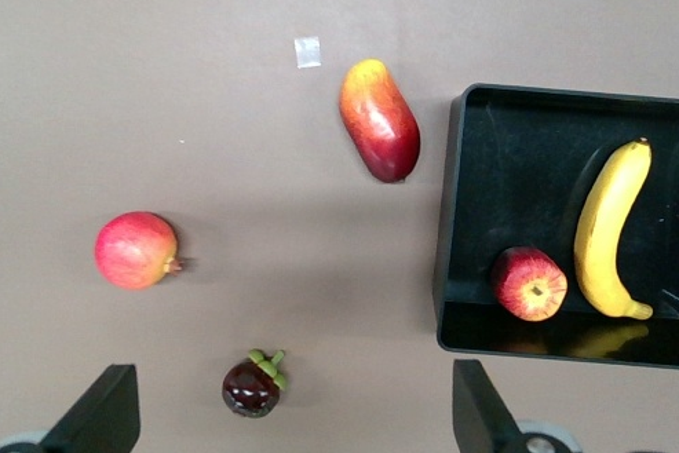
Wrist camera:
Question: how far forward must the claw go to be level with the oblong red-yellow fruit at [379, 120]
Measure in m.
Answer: The oblong red-yellow fruit at [379, 120]: 0.35 m.

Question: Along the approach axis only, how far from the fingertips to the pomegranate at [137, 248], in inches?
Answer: 14 in along the approach axis.

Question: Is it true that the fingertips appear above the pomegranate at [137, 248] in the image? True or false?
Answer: False.

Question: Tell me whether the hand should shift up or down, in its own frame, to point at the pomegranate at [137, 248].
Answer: You'd move down.

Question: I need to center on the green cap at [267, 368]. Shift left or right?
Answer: Pretty sure it's left.

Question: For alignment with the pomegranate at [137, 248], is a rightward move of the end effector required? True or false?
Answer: false

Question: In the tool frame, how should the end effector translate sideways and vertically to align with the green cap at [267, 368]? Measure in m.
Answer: Go 0.06 m left and 0.18 m down.

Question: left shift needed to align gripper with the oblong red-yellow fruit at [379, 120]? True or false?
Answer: false

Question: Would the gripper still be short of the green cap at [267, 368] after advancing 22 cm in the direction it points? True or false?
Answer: true

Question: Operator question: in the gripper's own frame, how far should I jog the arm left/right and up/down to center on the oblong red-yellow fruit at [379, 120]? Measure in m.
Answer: It's 0.05 m right and 0.08 m up.

